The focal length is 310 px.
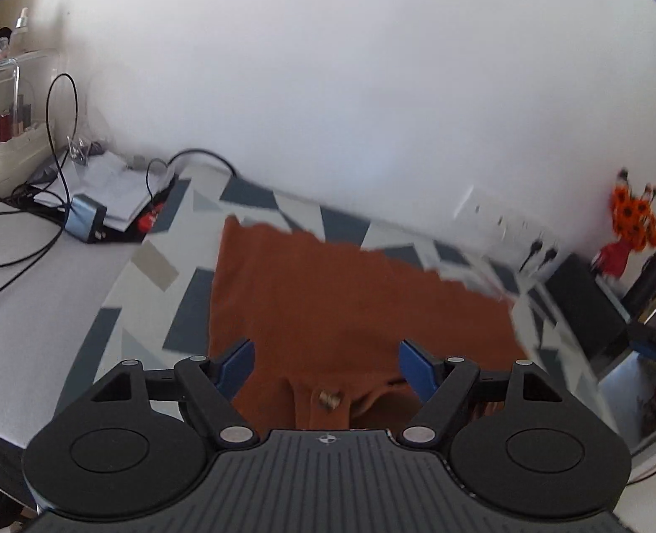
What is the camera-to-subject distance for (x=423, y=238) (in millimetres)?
658

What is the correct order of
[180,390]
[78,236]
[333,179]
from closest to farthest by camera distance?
[180,390]
[78,236]
[333,179]

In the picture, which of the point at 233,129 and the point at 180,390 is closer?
the point at 180,390

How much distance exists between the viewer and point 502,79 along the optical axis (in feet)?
1.477

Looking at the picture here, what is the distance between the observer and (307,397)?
0.895 ft

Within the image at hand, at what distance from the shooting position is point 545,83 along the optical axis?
0.444 meters

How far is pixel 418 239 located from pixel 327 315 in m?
0.345

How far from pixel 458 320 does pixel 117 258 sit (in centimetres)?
51.3

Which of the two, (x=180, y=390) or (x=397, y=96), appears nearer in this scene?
(x=180, y=390)

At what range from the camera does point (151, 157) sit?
0.483m

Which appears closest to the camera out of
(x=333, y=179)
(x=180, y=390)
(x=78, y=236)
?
(x=180, y=390)

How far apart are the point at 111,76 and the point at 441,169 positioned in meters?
0.639

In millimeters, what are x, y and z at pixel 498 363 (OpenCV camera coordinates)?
(269, 152, 425)

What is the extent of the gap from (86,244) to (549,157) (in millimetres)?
890

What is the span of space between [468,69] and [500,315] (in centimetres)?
46.3

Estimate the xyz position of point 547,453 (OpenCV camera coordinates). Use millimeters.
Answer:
(48, 40, 46)

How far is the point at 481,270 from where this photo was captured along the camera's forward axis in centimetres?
66.2

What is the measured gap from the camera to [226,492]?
4.3 cm

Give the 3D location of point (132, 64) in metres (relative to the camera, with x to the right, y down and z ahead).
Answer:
(-0.318, -0.331, 0.356)

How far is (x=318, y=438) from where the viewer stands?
6.1 cm

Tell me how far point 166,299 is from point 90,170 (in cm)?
30.7

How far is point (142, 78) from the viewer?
0.380 metres

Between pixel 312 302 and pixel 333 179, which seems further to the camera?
pixel 333 179
